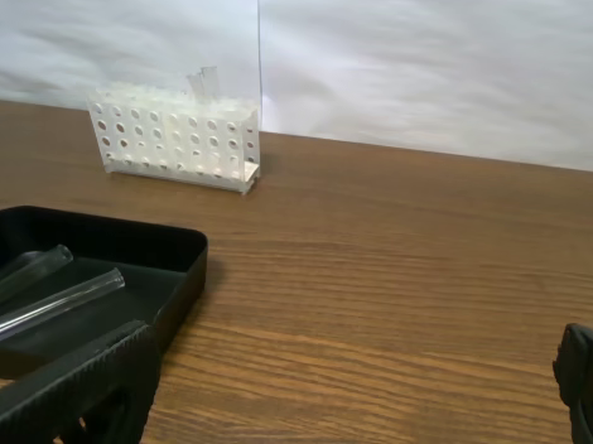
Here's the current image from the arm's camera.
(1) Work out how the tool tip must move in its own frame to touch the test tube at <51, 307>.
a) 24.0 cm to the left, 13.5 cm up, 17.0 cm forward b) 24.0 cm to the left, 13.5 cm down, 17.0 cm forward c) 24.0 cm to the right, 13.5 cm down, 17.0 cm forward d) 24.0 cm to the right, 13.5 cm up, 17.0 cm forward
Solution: b
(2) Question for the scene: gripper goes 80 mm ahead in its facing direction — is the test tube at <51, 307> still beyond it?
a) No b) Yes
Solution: b
